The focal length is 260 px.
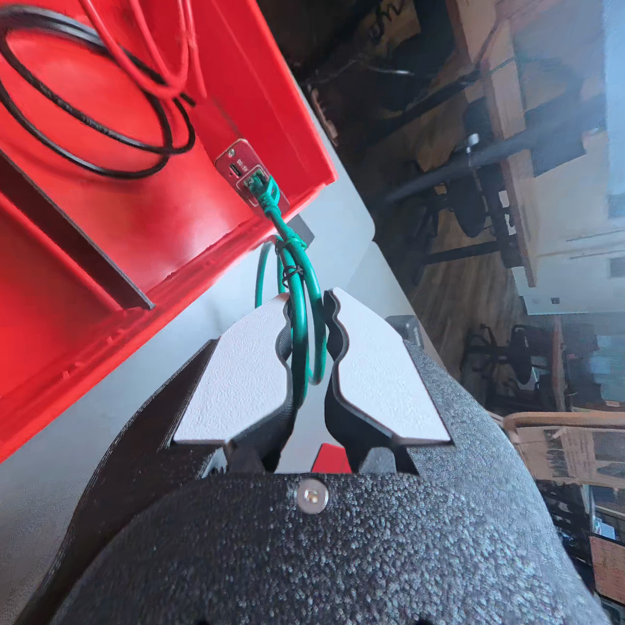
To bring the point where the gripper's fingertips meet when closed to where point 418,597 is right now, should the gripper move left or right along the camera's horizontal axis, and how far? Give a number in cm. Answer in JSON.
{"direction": "right", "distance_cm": 1.6}

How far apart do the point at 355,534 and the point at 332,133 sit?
175.2 centimetres

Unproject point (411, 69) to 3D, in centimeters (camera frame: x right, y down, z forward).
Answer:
(53.8, -132.5, 142.8)

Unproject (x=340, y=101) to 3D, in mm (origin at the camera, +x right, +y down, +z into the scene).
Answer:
(162, -1226, 1523)

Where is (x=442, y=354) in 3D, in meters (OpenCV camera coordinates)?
(1.205, 0.390, 2.423)

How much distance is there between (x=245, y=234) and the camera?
0.228m

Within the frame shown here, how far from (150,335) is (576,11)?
76.2 cm

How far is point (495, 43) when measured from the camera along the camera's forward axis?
3.615 ft

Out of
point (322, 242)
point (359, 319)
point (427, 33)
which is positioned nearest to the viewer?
point (359, 319)

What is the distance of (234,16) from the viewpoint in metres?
0.196

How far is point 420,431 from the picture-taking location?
0.213 ft

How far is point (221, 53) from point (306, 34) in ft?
5.656

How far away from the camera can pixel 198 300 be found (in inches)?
9.96

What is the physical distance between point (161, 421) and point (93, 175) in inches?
8.98

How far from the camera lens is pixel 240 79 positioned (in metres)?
0.221

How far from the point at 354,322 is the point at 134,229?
214 millimetres

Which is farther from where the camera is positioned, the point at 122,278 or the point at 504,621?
the point at 122,278

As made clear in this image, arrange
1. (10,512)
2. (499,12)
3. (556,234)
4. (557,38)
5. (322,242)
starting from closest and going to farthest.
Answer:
(10,512) < (322,242) < (557,38) < (499,12) < (556,234)

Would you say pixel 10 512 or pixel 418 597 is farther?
pixel 10 512

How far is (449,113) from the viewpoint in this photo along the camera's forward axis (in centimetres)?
283.1

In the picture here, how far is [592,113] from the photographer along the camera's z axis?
28.6 cm

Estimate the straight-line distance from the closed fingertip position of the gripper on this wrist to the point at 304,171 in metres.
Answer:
0.159

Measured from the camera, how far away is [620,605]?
1.174 m

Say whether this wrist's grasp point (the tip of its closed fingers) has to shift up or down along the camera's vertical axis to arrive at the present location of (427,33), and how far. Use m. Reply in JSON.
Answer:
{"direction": "up", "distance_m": 1.251}

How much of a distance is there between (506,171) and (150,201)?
155.7 cm

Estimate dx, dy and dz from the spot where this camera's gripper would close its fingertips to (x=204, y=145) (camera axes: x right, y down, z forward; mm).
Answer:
(-86, -126, 67)

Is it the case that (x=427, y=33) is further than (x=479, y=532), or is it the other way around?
(x=427, y=33)
